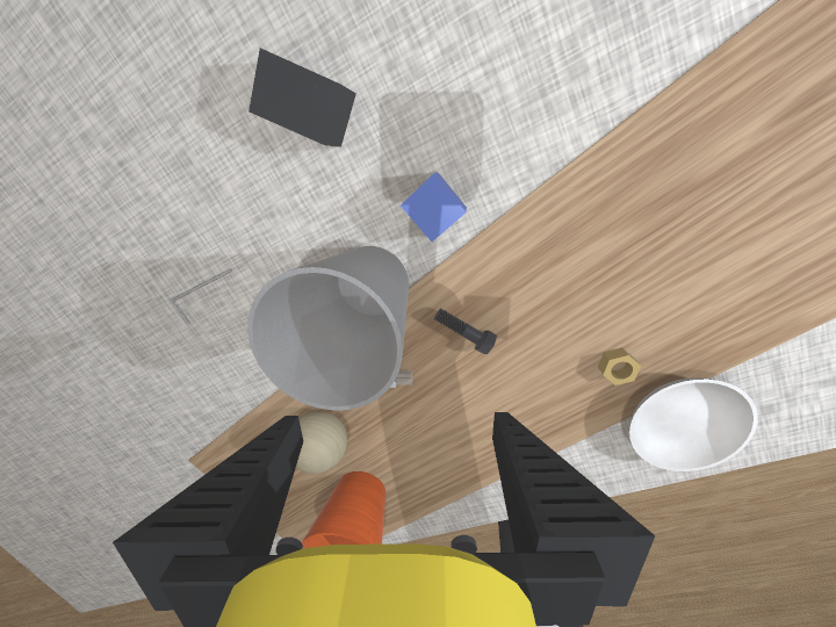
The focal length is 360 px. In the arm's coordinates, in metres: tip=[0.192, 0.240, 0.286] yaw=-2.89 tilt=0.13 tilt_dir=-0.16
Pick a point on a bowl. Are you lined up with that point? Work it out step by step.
Bowl: at (692, 424)
Spot straight below the gripper: (437, 273)
Gap right in the image ≈ 0.225 m
Gap up in the image ≈ -0.135 m
Image right, in the arm's axes = (cos(yaw), sin(yaw)) = (cos(-2.89), sin(-2.89)) = (-0.969, -0.249)
Image up, in the arm's axes = (-sin(yaw), cos(yaw)) = (0.249, -0.969)
Move = gap right × image right + gap up × image up = 0.225 × (-0.969, -0.249) + (-0.135) × (0.249, -0.969) = (-0.252, 0.075) m
Goal = tip + move = (0.192, 0.240) + (-0.252, 0.075) = (-0.060, 0.315) m
Distance to move = √((-0.252)² + 0.075²) = 0.263 m
Lined up (within 0.02 m)? 0.263 ≥ 0.02, so no
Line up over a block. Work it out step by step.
Block: at (434, 207)
Spot straight below the gripper: (437, 273)
Gap right in the image ≈ 0.001 m
Gap up in the image ≈ 0.057 m
Image right, in the arm's axes = (cos(yaw), sin(yaw)) = (cos(-2.89), sin(-2.89)) = (-0.969, -0.249)
Image up, in the arm's axes = (-sin(yaw), cos(yaw)) = (0.249, -0.969)
Move = gap right × image right + gap up × image up = 0.001 × (-0.969, -0.249) + 0.057 × (0.249, -0.969) = (0.013, -0.055) m
Goal = tip + move = (0.192, 0.240) + (0.013, -0.055) = (0.205, 0.185) m
Distance to move = √(0.013² + (-0.055)²) = 0.057 m
Lined up before moving (within 0.02 m)? 0.057 ≥ 0.02, so no
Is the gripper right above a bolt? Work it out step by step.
Bolt: at (467, 331)
Spot straight below the gripper: (437, 273)
Gap right in the image ≈ 0.026 m
Gap up in the image ≈ -0.045 m
Image right, in the arm's axes = (cos(yaw), sin(yaw)) = (cos(-2.89), sin(-2.89)) = (-0.969, -0.249)
Image up, in the arm's axes = (-sin(yaw), cos(yaw)) = (0.249, -0.969)
Move = gap right × image right + gap up × image up = 0.026 × (-0.969, -0.249) + (-0.045) × (0.249, -0.969) = (-0.036, 0.037) m
Goal = tip + move = (0.192, 0.240) + (-0.036, 0.037) = (0.156, 0.277) m
Distance to move = √((-0.036)² + 0.037²) = 0.052 m
Lined up (within 0.02 m)? 0.052 ≥ 0.02, so no
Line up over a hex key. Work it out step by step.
Hex key: at (194, 289)
Spot straight below the gripper: (437, 273)
Gap right in the image ≈ -0.225 m
Gap up in the image ≈ -0.017 m
Image right, in the arm's axes = (cos(yaw), sin(yaw)) = (cos(-2.89), sin(-2.89)) = (-0.969, -0.249)
Image up, in the arm's axes = (-sin(yaw), cos(yaw)) = (0.249, -0.969)
Move = gap right × image right + gap up × image up = -0.225 × (-0.969, -0.249) + (-0.017) × (0.249, -0.969) = (0.214, 0.072) m
Goal = tip + move = (0.192, 0.240) + (0.214, 0.072) = (0.406, 0.312) m
Distance to move = √(0.214² + 0.072²) = 0.226 m
Lined up before moving (within 0.02 m)? 0.226 ≥ 0.02, so no
